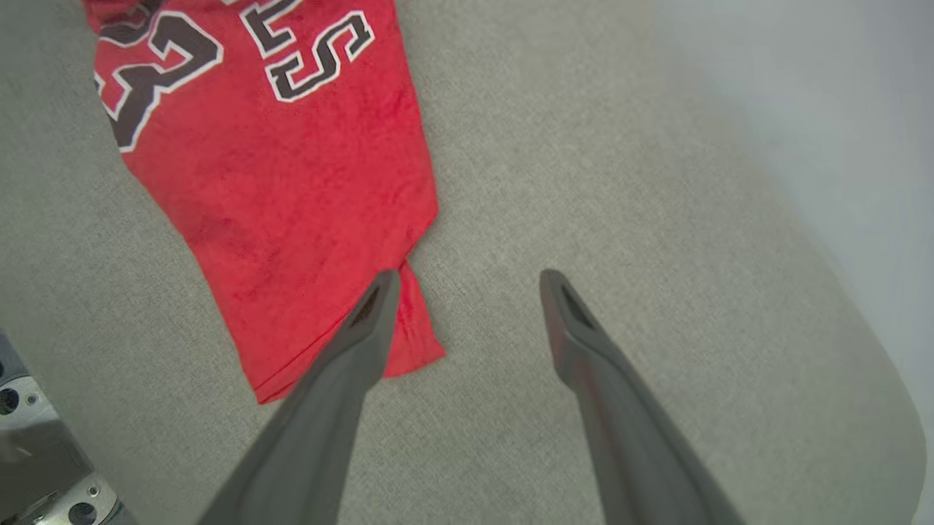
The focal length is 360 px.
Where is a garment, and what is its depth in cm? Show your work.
Position in the image: (257, 92)
Edges: (158, 204), (426, 149)
Apparent size = √((426 − 158)² + (204 − 149)²) = 274 px
Actual size ≈ 14.2 cm
Distance from the camera = focal length × actual size / apparent size = 360 × 14.2 / 274 = 18.7 cm
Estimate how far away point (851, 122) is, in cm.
35.3
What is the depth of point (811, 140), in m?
0.39
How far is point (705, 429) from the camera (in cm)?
23.6
